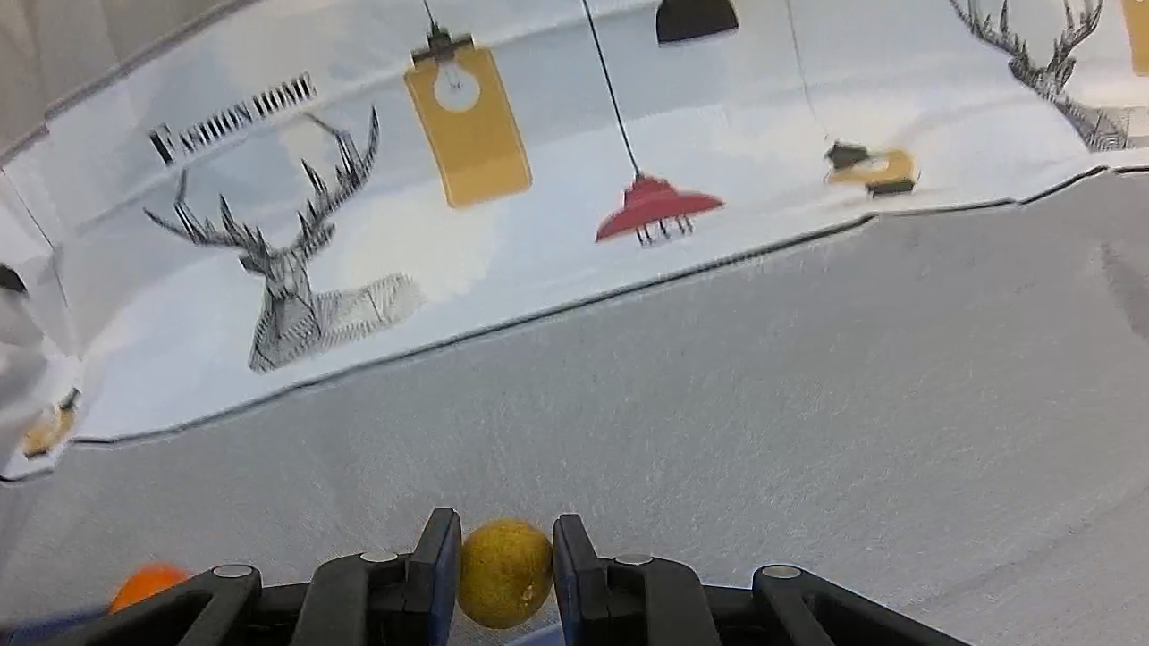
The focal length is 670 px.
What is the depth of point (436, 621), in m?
0.096
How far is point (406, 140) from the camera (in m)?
0.441
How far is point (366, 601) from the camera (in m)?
0.089
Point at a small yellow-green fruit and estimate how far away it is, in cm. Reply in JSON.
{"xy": [506, 557], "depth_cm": 13.3}
